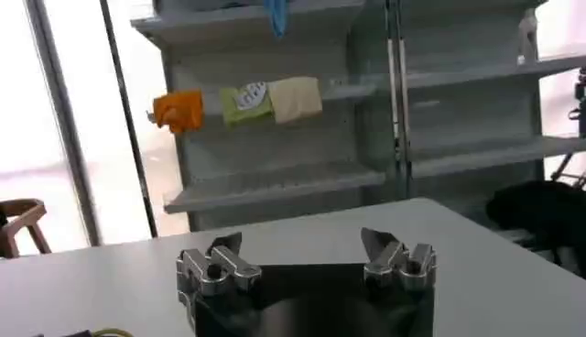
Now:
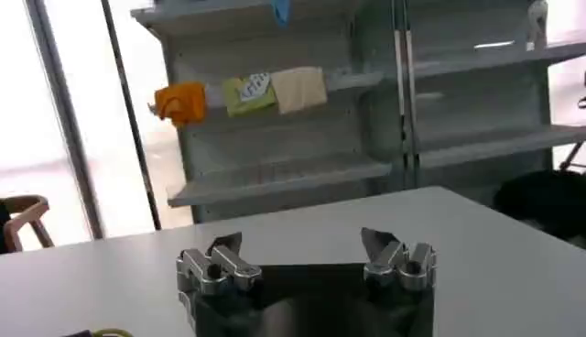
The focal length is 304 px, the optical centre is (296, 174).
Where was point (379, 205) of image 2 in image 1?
[369, 215]
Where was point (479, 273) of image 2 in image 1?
[458, 282]
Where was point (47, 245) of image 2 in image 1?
[43, 251]
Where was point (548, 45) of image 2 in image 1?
[539, 59]
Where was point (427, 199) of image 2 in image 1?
[415, 209]
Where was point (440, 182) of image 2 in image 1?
[432, 192]
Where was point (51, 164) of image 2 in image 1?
[49, 167]
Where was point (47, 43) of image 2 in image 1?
[48, 49]
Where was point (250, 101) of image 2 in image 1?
[247, 110]
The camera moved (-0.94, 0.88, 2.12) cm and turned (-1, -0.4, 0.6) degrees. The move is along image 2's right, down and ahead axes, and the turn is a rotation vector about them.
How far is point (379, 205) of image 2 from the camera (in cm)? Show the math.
Match in image 1: (369, 215)
Lens distortion: small
Without the rotation = (369, 215) rotated by (1, 0.4, -0.6) degrees = (371, 209)
Parallax in x = 371 - 379 = -8 px, too small to triangulate
Estimated depth ≈ 60.4 cm
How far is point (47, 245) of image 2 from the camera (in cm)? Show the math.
Match in image 1: (43, 251)
Lens distortion: small
Without the rotation = (43, 251) rotated by (1, 0.4, -0.6) degrees = (48, 248)
Parallax in y = 248 - 245 = 3 px, too small to triangulate
Estimated depth ≈ 147.6 cm
